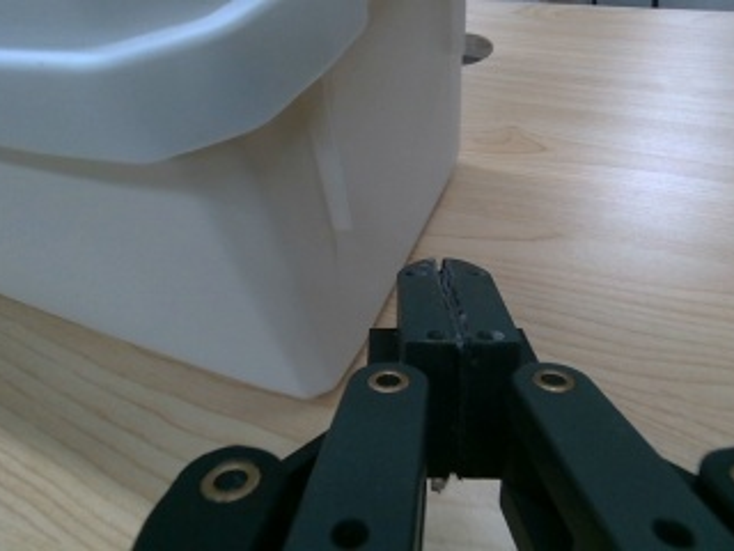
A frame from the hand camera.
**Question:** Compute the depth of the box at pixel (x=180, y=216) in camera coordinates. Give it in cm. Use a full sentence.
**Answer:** From the look of it, the box at pixel (x=180, y=216) is 12.1 cm from the camera.

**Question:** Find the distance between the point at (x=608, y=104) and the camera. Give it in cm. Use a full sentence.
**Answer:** From the lens, the point at (x=608, y=104) is about 27.4 cm away.

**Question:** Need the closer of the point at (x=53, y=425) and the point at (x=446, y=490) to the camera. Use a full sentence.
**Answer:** Between the point at (x=53, y=425) and the point at (x=446, y=490), the one closer to the camera is the point at (x=446, y=490).

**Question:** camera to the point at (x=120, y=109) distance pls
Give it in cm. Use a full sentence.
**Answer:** The depth at the point at (x=120, y=109) is 9.0 cm.

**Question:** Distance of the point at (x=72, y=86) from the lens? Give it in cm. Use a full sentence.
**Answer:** The range from the camera to the point at (x=72, y=86) is 8.6 cm.

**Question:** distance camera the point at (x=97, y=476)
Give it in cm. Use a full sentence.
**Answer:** Measured from the camera, the point at (x=97, y=476) is 17.8 cm away.

